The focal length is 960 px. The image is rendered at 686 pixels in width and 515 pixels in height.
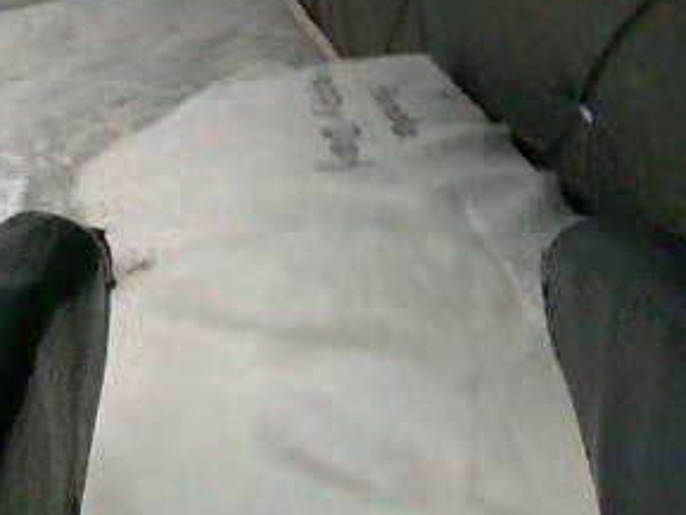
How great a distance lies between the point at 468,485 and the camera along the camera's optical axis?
1.176ft

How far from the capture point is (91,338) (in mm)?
97

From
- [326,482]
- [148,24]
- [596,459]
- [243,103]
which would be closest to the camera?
[596,459]

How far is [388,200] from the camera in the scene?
1.645 feet

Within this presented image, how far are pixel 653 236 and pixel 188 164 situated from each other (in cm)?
51.8

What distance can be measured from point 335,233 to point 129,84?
0.68 meters

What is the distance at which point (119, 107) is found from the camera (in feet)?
3.38

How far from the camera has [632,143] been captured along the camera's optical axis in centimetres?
50.3

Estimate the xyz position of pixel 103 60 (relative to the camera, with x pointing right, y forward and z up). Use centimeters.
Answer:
(-29.5, 115.4, 24.2)

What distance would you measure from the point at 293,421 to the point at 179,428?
56 mm

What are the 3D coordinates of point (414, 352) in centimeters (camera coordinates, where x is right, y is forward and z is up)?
(2.9, 41.0, -3.9)

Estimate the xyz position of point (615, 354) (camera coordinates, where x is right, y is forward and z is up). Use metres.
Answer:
(0.025, 0.093, -0.009)

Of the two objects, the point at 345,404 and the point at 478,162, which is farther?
the point at 478,162

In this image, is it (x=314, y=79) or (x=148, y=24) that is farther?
(x=148, y=24)

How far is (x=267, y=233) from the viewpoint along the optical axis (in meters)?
0.49

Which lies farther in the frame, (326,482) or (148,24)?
(148,24)

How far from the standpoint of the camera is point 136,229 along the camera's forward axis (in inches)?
22.26

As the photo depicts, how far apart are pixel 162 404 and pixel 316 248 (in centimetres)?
10.6

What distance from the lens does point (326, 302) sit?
17.45 inches

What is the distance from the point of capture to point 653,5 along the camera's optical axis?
45.3 centimetres

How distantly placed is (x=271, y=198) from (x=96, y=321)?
42.5 centimetres

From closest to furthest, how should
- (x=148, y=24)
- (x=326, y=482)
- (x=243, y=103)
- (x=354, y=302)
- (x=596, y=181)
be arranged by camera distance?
(x=326, y=482), (x=354, y=302), (x=596, y=181), (x=243, y=103), (x=148, y=24)

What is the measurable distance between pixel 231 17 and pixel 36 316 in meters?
1.20
